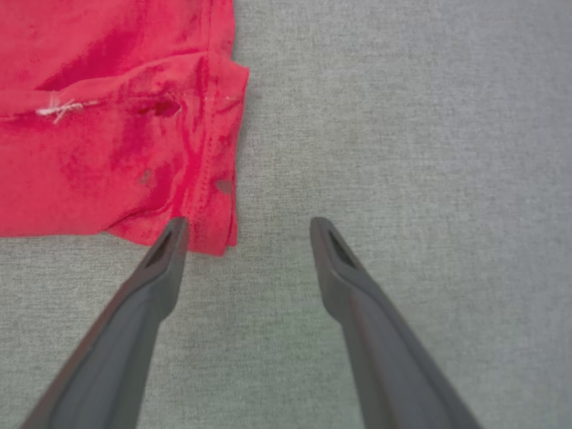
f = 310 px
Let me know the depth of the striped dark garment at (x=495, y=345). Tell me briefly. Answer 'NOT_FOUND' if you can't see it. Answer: NOT_FOUND
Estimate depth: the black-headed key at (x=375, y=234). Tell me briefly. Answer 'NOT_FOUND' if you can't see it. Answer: NOT_FOUND
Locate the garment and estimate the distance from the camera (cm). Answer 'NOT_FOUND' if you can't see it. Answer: (x=32, y=142), 12 cm
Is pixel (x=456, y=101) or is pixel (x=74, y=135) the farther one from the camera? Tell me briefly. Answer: Pixel (x=456, y=101) is further away.
